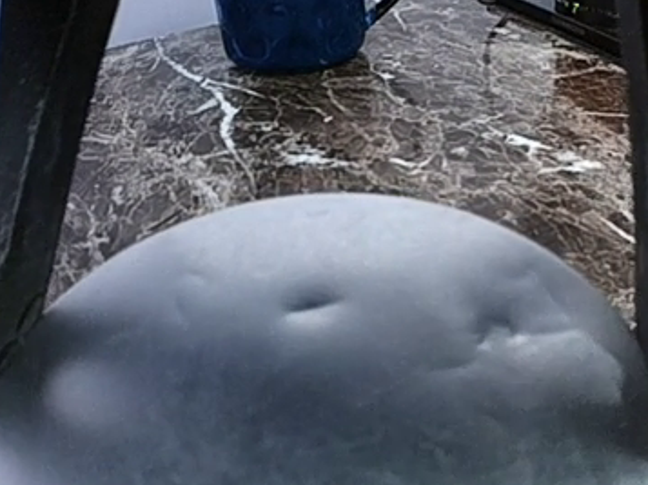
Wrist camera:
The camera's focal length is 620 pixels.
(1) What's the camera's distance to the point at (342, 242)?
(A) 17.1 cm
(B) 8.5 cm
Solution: B
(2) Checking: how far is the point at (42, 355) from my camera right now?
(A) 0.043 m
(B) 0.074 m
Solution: B
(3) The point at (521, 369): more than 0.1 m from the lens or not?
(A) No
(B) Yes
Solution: A
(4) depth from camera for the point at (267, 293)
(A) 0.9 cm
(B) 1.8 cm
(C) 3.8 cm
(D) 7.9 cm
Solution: D
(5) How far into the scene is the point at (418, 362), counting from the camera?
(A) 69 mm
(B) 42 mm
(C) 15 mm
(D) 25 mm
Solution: A
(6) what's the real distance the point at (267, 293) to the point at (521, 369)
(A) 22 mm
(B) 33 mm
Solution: B
